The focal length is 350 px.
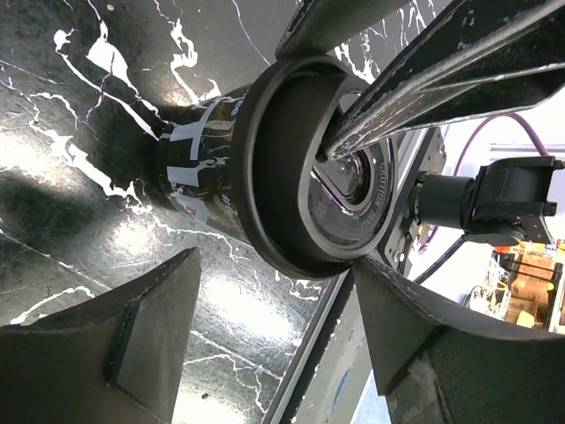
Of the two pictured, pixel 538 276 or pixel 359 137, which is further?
pixel 538 276

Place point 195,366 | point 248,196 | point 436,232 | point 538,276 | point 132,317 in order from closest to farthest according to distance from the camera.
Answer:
point 132,317 → point 248,196 → point 195,366 → point 436,232 → point 538,276

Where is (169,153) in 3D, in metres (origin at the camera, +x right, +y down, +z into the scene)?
(-0.056, -0.030, 0.169)

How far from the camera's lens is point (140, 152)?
179 mm

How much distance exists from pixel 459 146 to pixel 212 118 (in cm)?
51.8

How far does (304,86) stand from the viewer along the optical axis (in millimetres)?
120

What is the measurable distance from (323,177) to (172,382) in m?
0.085

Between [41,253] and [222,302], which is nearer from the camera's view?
[41,253]

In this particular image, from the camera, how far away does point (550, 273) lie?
3.106 m

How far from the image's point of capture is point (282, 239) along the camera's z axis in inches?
4.77

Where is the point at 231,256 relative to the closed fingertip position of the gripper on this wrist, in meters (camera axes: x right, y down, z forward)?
(-0.034, 0.009, 0.087)

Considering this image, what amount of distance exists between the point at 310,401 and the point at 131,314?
1.008 feet

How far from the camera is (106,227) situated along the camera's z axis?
0.172 metres

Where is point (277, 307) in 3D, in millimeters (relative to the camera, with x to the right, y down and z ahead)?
(-5, 75, 281)

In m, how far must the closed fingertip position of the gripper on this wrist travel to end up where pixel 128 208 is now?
0.087

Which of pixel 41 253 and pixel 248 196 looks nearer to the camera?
pixel 248 196

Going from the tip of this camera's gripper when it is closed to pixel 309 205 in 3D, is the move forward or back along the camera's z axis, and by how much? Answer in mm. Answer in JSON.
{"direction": "back", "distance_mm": 32}

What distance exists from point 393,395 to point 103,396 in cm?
7.8

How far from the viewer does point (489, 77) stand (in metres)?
0.102

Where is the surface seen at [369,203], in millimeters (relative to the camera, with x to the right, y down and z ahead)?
(36, -5, 144)

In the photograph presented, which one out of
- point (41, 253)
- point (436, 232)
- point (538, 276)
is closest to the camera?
point (41, 253)

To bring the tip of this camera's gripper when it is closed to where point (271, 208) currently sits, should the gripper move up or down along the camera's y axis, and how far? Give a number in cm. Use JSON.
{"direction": "up", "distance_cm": 2.1}

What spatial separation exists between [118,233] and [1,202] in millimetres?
51

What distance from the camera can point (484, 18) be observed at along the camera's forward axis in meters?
0.080

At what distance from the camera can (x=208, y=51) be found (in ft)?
0.657

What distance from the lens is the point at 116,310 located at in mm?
80

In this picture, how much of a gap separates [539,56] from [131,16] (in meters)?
0.171
